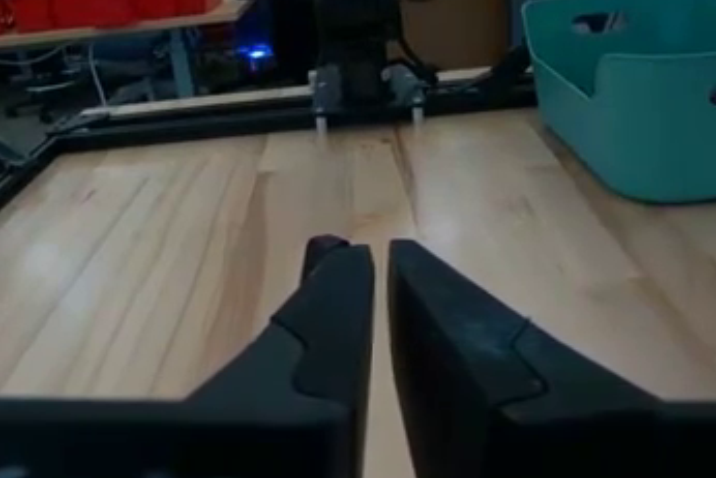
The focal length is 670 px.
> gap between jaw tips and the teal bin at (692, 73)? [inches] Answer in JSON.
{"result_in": 16.8}
